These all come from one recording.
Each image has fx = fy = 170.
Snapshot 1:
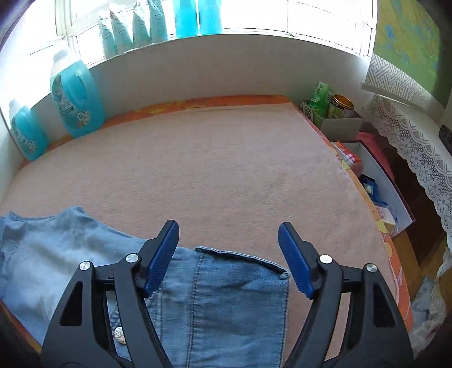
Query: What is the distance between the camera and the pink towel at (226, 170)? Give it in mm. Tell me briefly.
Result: I'd estimate 275 millimeters.
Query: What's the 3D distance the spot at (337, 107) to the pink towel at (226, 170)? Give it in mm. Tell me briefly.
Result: It comes to 405 millimeters.
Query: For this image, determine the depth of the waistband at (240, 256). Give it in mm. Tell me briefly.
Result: I'd estimate 143 millimeters.
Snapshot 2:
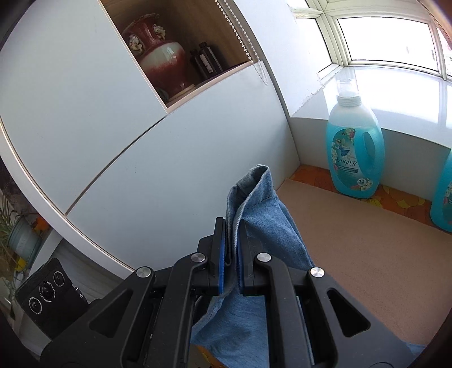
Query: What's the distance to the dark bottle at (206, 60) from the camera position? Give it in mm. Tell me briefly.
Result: 443 millimeters.
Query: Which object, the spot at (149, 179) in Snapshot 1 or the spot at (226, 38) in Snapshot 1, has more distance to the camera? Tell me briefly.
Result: The spot at (226, 38) in Snapshot 1, it's more distant.
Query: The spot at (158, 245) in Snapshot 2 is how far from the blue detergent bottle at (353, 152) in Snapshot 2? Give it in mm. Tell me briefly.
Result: Around 498 millimeters, point to point.
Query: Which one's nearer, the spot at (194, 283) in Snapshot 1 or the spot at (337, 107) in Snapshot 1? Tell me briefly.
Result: That's the spot at (194, 283) in Snapshot 1.
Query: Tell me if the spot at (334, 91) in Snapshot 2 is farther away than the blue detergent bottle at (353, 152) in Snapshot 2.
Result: yes
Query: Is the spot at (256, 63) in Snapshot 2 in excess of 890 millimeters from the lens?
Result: no
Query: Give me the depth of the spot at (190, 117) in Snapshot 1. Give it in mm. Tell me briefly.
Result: The depth is 392 millimeters.
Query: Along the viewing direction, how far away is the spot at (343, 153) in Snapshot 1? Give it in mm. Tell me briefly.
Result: It's about 362 millimeters away.
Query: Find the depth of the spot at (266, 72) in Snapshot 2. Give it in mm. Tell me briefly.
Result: Its depth is about 383 millimeters.
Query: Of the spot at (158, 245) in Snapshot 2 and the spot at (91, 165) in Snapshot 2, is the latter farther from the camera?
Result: no
